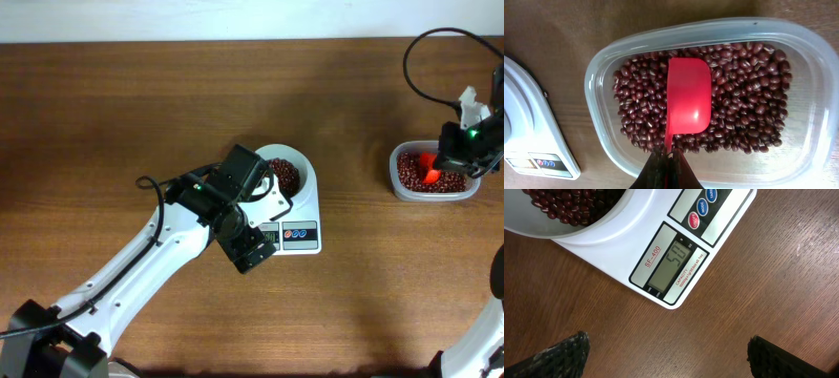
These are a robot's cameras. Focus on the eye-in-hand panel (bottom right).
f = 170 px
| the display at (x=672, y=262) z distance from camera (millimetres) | 171 |
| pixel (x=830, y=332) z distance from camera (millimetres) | 207 |
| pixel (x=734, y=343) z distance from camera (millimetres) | 210 |
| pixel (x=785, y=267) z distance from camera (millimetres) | 191 |
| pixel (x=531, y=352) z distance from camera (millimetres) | 213 |
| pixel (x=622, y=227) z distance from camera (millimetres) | 151 |
